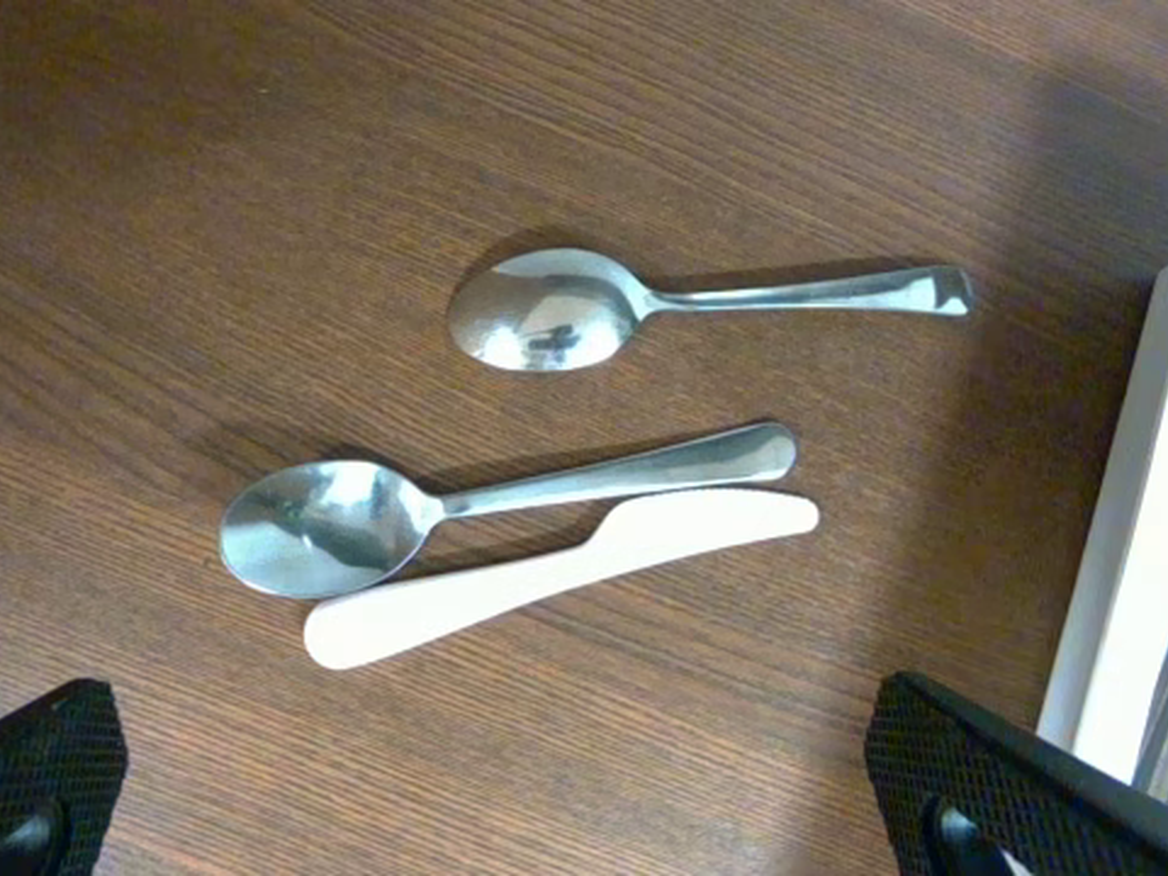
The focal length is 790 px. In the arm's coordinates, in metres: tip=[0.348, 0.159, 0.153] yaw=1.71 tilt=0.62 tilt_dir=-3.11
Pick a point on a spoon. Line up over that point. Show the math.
Spoon: pixel (329, 524)
Spot straight below the gripper: (458, 625)
Error right in the image ~ -0.040 m
Error up in the image ~ 0.031 m
Image right, in the arm's axes = (cos(yaw), sin(yaw)) = (cos(1.71), sin(1.71)) = (-0.139, 0.990)
Image up, in the arm's axes = (-sin(yaw), cos(yaw)) = (-0.990, -0.139)
Move = error right * image right + error up * image up = -0.040 * (-0.139, 0.990) + 0.031 * (-0.990, -0.139) = (-0.025, -0.044) m
Goal = tip + move = (0.348, 0.159) + (-0.025, -0.044) = (0.323, 0.115) m
Length of the move = sqrt((-0.025)**2 + (-0.044)**2) = 0.051 m
Lined up to begin with (within 0.02 m)? 0.051 >= 0.02, so no
